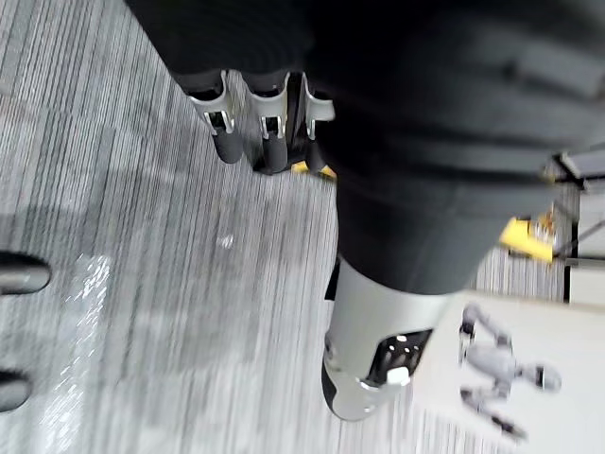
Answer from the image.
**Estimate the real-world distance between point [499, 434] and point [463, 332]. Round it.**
about 12 in

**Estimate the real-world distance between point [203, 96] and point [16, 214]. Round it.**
about 21 in

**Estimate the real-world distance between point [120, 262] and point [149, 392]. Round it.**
about 10 in

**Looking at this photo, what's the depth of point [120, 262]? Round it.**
about 21 in

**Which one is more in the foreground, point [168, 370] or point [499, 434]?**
point [168, 370]

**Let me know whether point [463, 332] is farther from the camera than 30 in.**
yes

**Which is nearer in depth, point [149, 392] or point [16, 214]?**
point [16, 214]

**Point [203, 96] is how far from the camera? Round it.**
about 5 in

